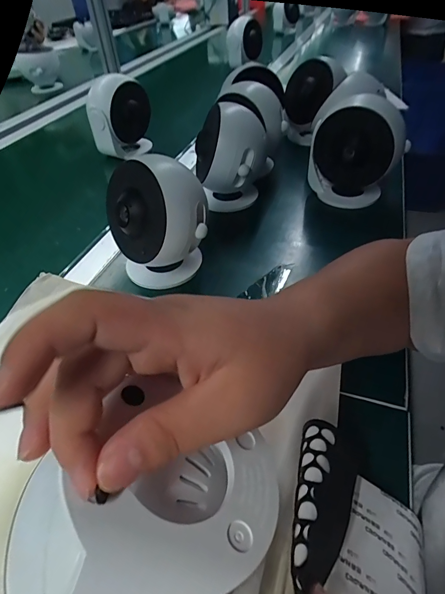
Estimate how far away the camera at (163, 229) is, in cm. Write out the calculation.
Opposite edges: (155, 153), (155, 289)
Real size ≈ 14.9 cm
Apparent size = 289 - 153 = 136 px
Focal length ≈ 360 px
Depth = focal length · real size / apparent size = 360 · 14.9 / 136 = 39.4 cm
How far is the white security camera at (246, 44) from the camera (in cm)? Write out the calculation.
Opposite edges: (242, 15), (242, 64)
Real size ≈ 16.2 cm
Apparent size = 64 - 15 = 49 px
Depth = focal length · real size / apparent size = 360 · 16.2 / 49 = 119.0 cm
